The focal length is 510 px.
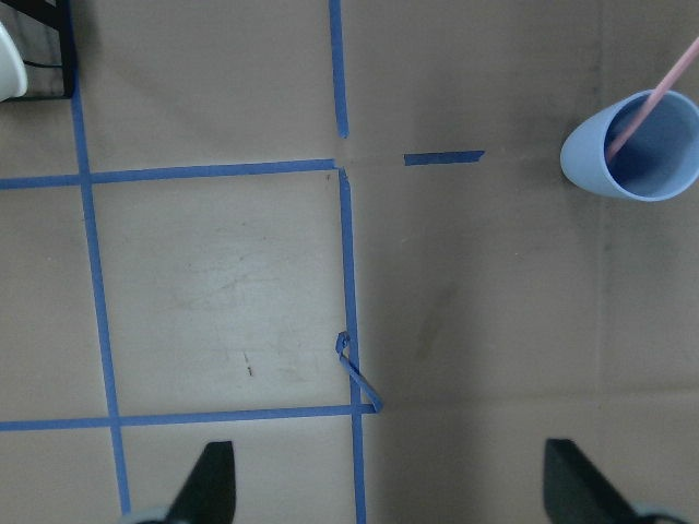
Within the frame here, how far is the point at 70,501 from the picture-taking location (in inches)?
20.16

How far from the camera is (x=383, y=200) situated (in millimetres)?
468

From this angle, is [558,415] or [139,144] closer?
[139,144]

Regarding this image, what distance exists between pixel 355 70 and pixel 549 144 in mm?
189

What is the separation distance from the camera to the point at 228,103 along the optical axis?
45.5 centimetres

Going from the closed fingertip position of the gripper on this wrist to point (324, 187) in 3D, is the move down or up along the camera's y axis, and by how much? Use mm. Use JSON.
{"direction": "up", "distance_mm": 127}

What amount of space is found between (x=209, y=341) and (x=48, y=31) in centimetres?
30.6

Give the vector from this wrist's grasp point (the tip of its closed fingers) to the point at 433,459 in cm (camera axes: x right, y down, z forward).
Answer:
(6.7, 14.0, 34.5)

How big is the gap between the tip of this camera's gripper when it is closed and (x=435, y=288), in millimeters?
327

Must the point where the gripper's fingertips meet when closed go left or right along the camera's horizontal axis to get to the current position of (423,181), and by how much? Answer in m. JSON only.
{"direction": "right", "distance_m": 0.052}

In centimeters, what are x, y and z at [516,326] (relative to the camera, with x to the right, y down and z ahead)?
(15.5, 6.3, 48.5)

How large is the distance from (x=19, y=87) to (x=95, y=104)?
75mm

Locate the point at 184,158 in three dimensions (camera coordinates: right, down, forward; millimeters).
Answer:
(-156, -94, 462)

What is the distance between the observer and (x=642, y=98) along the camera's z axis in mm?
356

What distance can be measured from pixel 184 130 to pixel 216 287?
14.8cm

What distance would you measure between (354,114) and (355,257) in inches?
5.14

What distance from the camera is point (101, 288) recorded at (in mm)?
480

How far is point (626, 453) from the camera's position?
0.504 meters

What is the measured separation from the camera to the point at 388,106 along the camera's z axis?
0.455 metres

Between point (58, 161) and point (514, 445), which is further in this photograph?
point (514, 445)

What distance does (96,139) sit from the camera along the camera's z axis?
1.508 feet

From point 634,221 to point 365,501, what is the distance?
378 mm

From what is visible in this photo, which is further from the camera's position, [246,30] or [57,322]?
[57,322]

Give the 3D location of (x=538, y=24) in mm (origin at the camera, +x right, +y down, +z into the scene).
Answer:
(163, -209, 445)

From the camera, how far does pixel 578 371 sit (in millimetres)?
491
